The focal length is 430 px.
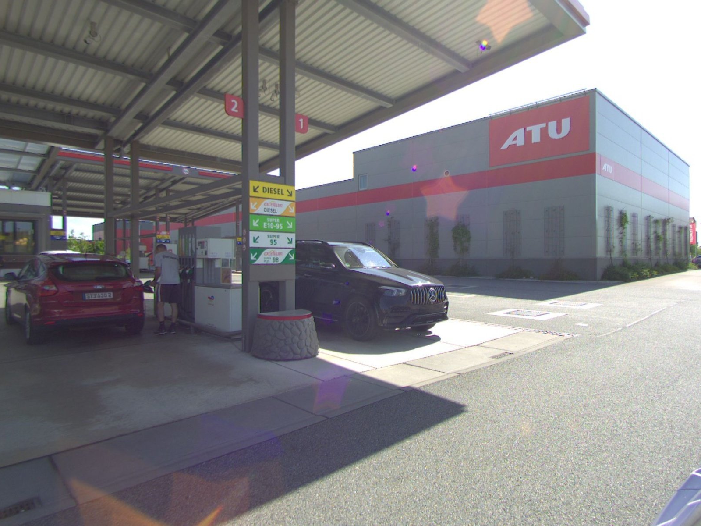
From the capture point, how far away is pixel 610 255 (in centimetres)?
2234

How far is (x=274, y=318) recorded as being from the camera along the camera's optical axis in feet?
20.7

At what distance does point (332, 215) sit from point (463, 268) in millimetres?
13555

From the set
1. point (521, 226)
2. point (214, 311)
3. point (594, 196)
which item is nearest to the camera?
point (214, 311)

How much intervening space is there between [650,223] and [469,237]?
12339 millimetres

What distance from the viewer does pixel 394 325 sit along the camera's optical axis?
288 inches

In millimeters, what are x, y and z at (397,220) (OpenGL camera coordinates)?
(3346, 2910, -30675)

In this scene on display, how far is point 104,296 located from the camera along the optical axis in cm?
738

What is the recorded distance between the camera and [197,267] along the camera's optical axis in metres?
8.58

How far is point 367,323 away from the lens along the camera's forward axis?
7593 mm

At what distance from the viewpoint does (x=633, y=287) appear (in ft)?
59.6

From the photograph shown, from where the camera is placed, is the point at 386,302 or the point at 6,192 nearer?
the point at 386,302

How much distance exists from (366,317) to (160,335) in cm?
376

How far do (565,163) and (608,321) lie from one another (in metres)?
15.1

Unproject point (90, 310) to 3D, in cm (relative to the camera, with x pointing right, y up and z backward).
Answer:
(-428, -75, -722)

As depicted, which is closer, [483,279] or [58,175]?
[483,279]

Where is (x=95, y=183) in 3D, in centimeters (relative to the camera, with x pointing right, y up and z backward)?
(-1671, 498, -2868)

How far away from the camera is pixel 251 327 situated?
6.67 meters

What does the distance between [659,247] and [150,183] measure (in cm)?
3418

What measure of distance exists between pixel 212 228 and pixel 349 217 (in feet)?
85.1

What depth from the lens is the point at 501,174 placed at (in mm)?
24900

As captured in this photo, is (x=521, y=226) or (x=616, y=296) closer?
(x=616, y=296)

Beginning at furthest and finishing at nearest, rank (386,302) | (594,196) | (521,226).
(521,226)
(594,196)
(386,302)
